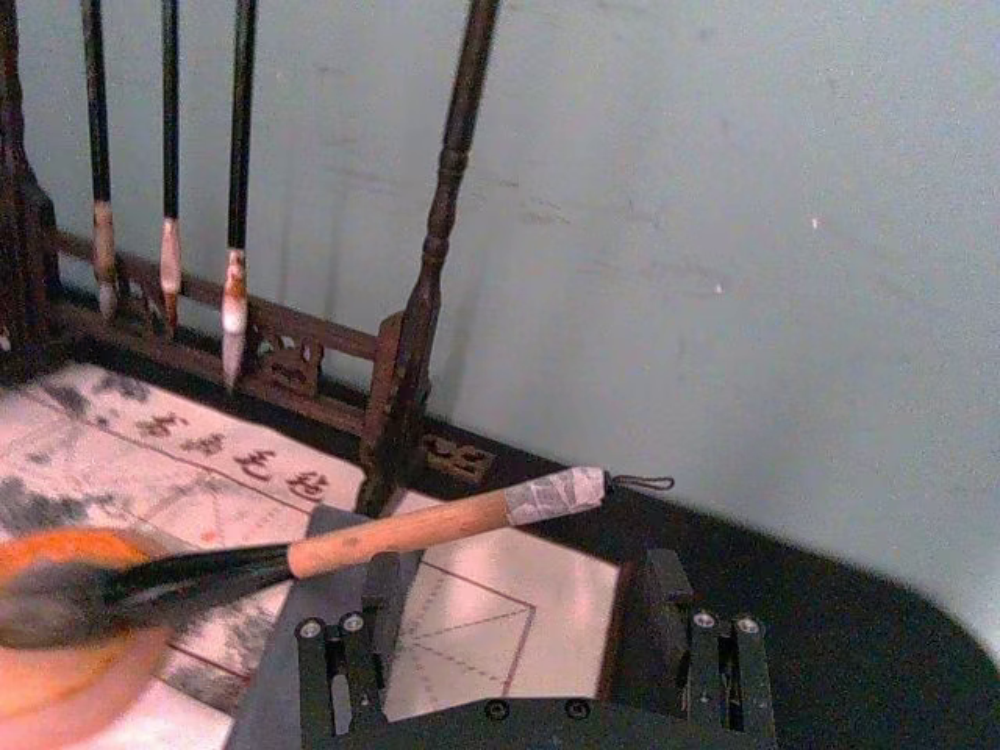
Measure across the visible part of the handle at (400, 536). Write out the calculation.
True size ≈ 11.5 cm
Edge pixels: (289, 566), (603, 483)
Size in pixels = √((603 − 289)² + (566 − 483)²) = 325 px
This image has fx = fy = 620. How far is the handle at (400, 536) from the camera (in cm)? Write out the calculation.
Depth = focal length × true size / size in pixels = 620 × 11.5 / 325 = 21.9 cm
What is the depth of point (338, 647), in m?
0.135
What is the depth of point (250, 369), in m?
0.350
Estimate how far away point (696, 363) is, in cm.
40.4
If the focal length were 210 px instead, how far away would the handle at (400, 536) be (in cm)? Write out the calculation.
Depth = focal length × true size / size in pixels = 210 × 11.5 / 325 = 7.4 cm
